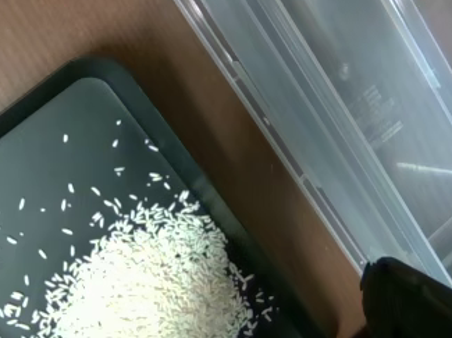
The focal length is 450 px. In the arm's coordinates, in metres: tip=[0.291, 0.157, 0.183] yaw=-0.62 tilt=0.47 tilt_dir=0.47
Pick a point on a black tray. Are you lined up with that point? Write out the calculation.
Black tray: at (89, 105)
Where the gripper would land: (89, 166)
Error right in the image ≈ -0.001 m
Error up in the image ≈ 0.039 m
Image right, in the arm's axes = (cos(yaw), sin(yaw)) = (cos(-0.62), sin(-0.62)) = (0.814, -0.581)
Image up, in the arm's axes = (-sin(yaw), cos(yaw)) = (0.581, 0.814)
Move = error right × image right + error up × image up = -0.001 × (0.814, -0.581) + 0.039 × (0.581, 0.814) = (0.022, 0.032) m
New position = tip + move = (0.291, 0.157) + (0.022, 0.032) = (0.313, 0.189) m
Length of the move = √(0.022² + 0.032²) = 0.039 m
Lined up (within 0.02 m)? 0.039 ≥ 0.02, so no
